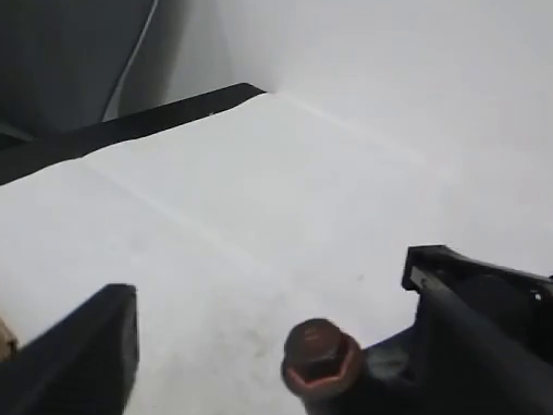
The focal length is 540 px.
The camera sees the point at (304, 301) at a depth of 502 millimetres.
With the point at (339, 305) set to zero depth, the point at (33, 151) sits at 110 millimetres.
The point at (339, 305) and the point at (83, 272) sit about 233 millimetres from each other.
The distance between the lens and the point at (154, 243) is 527 millimetres.
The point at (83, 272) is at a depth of 477 millimetres.
